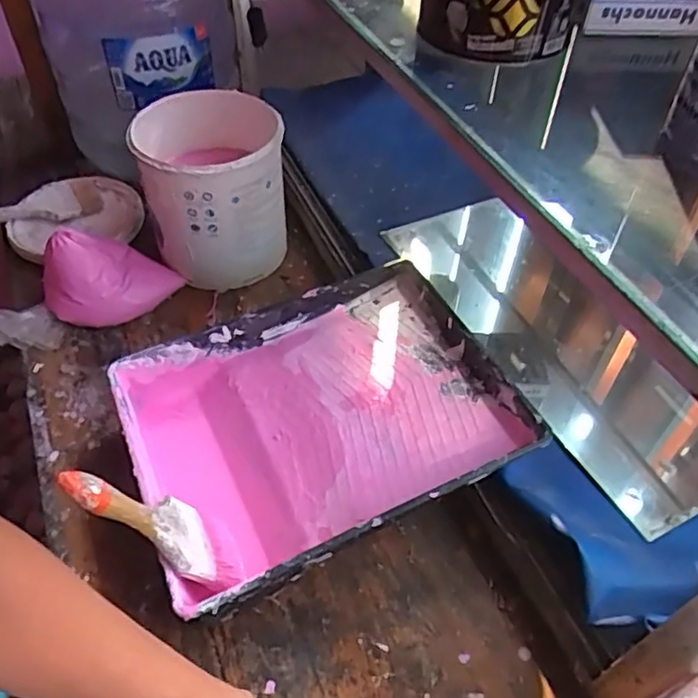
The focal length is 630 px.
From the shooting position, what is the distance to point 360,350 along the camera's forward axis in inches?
27.11

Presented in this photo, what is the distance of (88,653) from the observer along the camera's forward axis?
1.123 feet

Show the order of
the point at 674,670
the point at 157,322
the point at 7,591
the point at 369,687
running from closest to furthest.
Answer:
the point at 7,591 < the point at 674,670 < the point at 369,687 < the point at 157,322

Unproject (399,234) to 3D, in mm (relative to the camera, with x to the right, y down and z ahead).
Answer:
(69, -154, 851)

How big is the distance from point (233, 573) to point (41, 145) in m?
0.806

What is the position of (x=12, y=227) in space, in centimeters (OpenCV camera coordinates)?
(-46.6, -16.8, 87.1)

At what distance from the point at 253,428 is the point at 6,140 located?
2.450 ft

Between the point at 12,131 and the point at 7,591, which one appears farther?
the point at 12,131

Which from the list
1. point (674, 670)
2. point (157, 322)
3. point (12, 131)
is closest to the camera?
point (674, 670)

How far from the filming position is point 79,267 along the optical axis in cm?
75.7

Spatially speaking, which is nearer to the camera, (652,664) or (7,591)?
(7,591)

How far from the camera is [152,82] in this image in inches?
33.28

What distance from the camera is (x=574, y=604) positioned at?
0.522 metres

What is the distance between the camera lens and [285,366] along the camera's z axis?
686mm

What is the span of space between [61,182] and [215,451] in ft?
1.796

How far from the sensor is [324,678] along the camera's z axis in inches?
20.64

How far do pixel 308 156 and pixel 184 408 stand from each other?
547 millimetres

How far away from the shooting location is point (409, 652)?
0.540m

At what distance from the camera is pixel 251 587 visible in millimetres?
499

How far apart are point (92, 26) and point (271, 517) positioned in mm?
658

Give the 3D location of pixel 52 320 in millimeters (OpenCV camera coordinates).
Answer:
(-363, -35, 772)

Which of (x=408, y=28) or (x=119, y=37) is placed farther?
(x=119, y=37)

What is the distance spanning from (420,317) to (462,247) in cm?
69.8
